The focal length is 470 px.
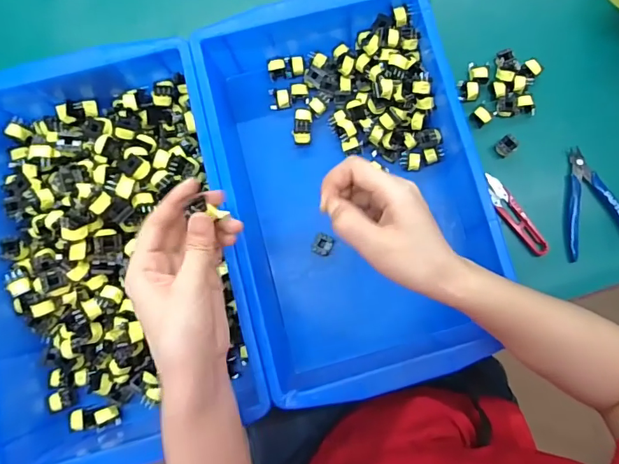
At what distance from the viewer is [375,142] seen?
47.7 centimetres

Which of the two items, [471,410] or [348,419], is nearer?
[471,410]

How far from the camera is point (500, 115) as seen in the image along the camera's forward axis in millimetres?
484

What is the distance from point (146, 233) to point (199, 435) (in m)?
0.148

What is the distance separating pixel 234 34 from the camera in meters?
0.454

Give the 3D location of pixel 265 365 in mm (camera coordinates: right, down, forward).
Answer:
(-34, 113, 413)

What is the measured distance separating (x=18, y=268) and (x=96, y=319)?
87mm

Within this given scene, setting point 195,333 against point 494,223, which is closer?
point 195,333

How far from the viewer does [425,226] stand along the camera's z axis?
320mm

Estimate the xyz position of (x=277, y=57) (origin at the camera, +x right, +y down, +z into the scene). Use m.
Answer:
(-0.032, -0.191, 0.506)

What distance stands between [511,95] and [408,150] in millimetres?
129

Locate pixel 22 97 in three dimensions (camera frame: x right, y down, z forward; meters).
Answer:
(-0.289, -0.140, 0.509)

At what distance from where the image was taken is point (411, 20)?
17.53 inches

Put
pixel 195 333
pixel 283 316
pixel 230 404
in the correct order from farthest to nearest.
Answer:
pixel 283 316 > pixel 230 404 > pixel 195 333

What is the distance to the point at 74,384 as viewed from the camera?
48.8 cm

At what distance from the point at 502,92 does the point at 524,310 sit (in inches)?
10.05

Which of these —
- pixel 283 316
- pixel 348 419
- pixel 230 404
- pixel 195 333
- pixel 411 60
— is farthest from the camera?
pixel 348 419

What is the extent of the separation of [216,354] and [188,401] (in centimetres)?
3.4

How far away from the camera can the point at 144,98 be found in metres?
0.502

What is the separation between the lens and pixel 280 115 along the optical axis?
512mm

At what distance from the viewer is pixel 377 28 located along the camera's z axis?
454mm

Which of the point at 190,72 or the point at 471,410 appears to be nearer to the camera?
the point at 190,72

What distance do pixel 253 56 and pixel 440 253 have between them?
315 millimetres
